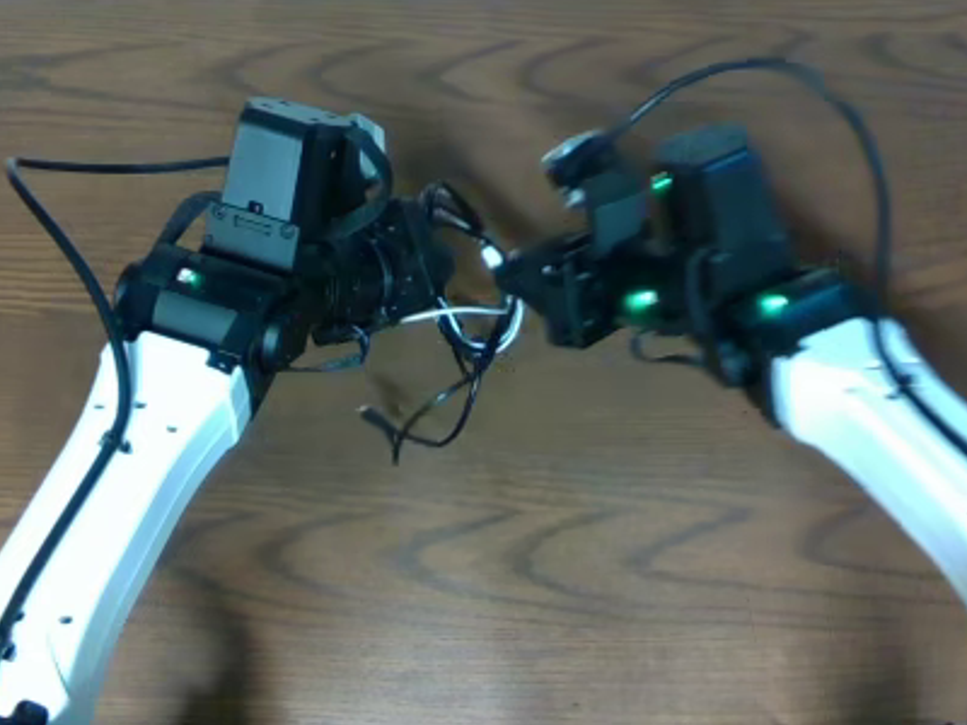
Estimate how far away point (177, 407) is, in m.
0.486
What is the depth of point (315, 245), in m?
0.618
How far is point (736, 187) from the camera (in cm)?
60.9
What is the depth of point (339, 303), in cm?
62.7
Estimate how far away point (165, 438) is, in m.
0.478
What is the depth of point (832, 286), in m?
0.603
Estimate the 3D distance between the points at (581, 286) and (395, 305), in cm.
12.5
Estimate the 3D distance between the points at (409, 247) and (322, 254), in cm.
6.3
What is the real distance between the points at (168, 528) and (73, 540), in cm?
5.5
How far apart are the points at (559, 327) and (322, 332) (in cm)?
15.4
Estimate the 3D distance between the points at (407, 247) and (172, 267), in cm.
17.2
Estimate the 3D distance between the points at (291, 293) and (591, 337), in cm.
24.8
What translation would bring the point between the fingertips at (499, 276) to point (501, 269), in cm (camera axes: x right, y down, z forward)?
0.1, -0.4, -0.9
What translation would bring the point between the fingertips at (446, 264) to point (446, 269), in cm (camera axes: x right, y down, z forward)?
0.0, 0.5, -1.8
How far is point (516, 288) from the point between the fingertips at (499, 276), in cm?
2.1
